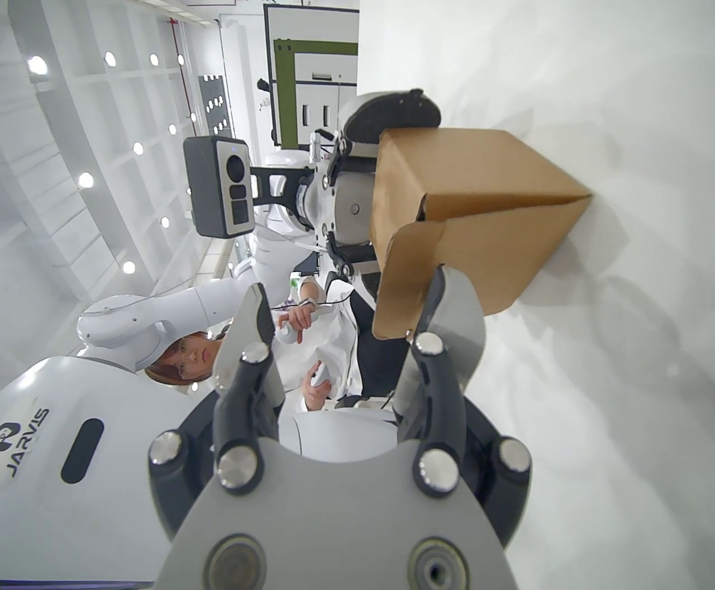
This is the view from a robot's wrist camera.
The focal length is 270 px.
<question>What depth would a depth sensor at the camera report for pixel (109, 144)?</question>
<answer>3958 mm.</answer>
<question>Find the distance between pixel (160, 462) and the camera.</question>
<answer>59 mm.</answer>
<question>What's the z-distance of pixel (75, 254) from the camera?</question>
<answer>3660 mm.</answer>
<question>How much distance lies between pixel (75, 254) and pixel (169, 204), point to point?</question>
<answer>2114 mm.</answer>
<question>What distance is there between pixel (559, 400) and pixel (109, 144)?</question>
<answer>5898 mm.</answer>
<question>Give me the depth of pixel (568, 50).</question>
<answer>114 mm.</answer>
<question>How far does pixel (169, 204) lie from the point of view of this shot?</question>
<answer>5391 mm.</answer>
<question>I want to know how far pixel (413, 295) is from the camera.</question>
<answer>140 mm.</answer>
